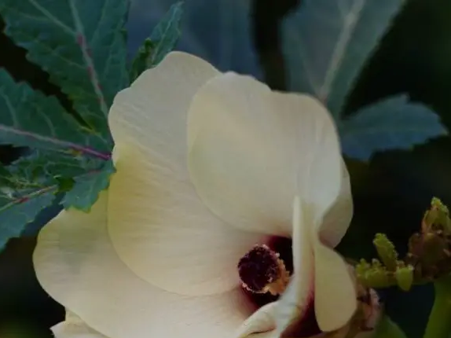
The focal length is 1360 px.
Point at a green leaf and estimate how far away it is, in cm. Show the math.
Position in the image: (388, 127)
Edges: (341, 137), (438, 117)
Size in pixels = √((438 - 341)² + (137 - 117)²) = 99 px
True size ≈ 2.9 cm
Depth = focal length · true size / size in pixels = 1360 · 2.9 / 99 = 39.8 cm
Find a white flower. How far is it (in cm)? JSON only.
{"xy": [201, 234], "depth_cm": 30.9}
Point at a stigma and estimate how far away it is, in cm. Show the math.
Position in the image: (263, 272)
Edges: (246, 253), (282, 292)
Size in pixels = √((282 - 246)² + (292 - 253)²) = 53 px
True size ≈ 1.2 cm
Depth = focal length · true size / size in pixels = 1360 · 1.2 / 53 = 30.8 cm
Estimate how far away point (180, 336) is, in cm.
29.9
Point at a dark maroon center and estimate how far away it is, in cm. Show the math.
Position in the image: (265, 268)
Edges: (249, 298), (283, 236)
Size in pixels = √((283 - 249)² + (298 - 236)²) = 71 px
True size ≈ 1.6 cm
Depth = focal length · true size / size in pixels = 1360 · 1.6 / 71 = 30.6 cm
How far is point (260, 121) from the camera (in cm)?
28.6
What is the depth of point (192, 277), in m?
0.311
